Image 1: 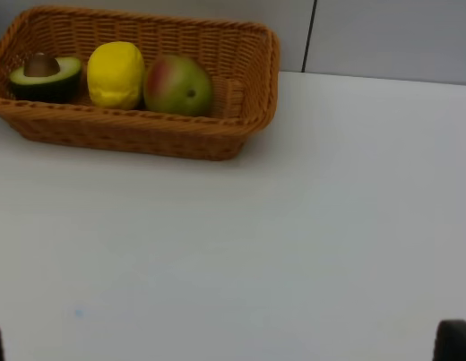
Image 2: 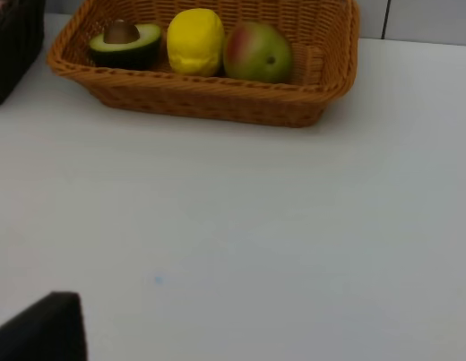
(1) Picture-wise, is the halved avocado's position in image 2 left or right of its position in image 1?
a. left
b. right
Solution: b. right
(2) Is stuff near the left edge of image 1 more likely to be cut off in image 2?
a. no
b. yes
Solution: a. no
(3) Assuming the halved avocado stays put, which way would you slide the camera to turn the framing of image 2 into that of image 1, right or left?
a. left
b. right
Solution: b. right
